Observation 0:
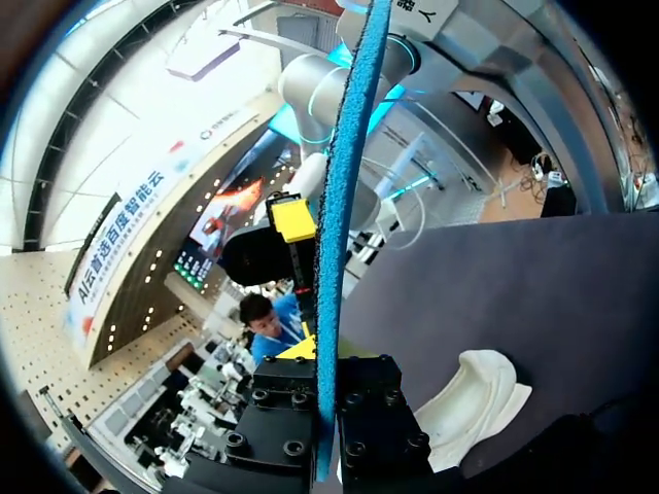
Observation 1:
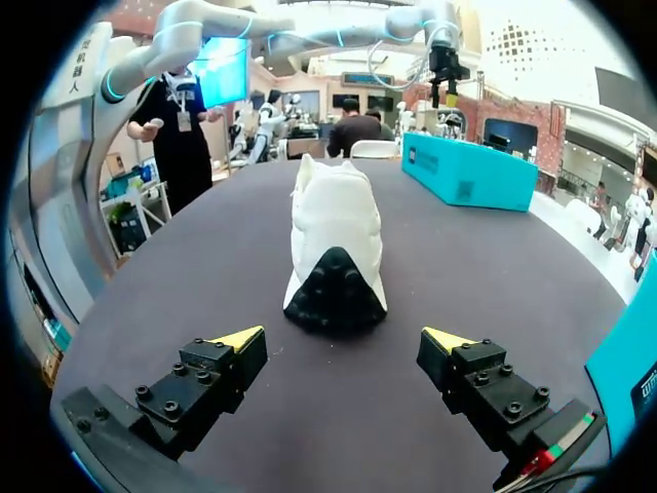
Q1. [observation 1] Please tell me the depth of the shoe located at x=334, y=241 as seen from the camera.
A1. 0.13 metres

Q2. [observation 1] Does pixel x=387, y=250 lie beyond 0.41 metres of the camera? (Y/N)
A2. N

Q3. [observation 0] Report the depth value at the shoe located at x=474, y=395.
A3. 0.16 metres

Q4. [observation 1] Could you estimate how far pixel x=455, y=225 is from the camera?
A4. 0.35 metres

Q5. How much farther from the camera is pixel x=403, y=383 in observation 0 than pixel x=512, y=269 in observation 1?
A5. 0.13 metres

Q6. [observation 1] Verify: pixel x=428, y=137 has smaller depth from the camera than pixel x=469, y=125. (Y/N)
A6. Y

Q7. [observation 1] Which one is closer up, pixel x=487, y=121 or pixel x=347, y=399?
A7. pixel x=347, y=399

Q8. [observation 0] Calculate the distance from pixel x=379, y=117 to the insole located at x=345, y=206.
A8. 1.58 metres

